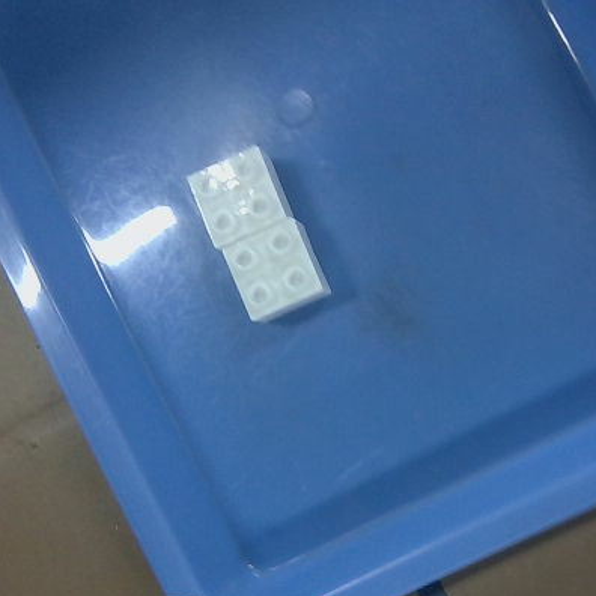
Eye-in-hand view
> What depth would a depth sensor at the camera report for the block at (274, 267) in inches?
approx. 10.8 inches
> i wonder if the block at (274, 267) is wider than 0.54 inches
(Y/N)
Y
